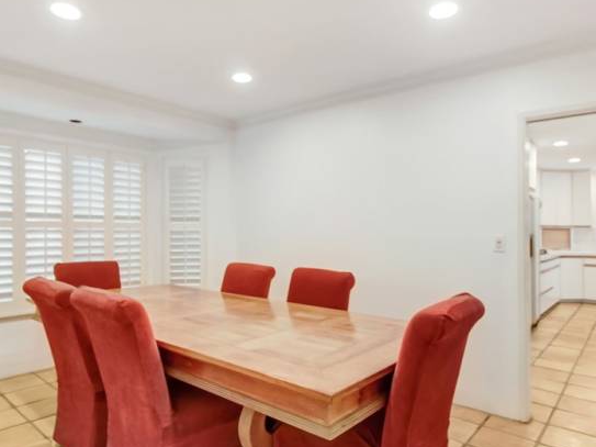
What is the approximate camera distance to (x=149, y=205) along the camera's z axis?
461 centimetres

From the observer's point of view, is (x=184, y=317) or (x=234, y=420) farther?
(x=184, y=317)

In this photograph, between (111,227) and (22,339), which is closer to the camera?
(22,339)

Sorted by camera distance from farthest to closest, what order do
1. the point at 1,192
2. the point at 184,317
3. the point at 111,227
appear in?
the point at 111,227 → the point at 1,192 → the point at 184,317

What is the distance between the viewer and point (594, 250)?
707 centimetres

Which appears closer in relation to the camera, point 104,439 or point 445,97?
point 104,439

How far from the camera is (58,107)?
10.7 feet

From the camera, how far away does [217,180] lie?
462 centimetres

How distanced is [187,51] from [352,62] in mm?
1120

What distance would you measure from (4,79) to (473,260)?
350 cm

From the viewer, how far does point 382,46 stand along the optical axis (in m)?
2.67

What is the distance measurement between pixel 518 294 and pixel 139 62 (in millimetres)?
3010

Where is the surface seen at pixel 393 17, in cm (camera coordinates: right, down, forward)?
(52, -112, 231)

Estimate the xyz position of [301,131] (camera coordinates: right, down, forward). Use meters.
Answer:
(0.03, -0.87, 3.97)

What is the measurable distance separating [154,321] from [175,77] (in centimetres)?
197

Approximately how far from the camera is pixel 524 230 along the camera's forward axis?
8.90 feet

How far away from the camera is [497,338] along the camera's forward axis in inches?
109

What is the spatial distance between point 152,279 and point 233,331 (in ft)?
9.86

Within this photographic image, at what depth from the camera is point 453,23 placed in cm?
238

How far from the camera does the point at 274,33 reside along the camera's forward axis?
8.25ft

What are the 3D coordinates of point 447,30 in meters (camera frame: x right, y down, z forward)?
(0.87, -1.12, 2.45)

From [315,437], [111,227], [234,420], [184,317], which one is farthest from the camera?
[111,227]

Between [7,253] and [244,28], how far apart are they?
279cm
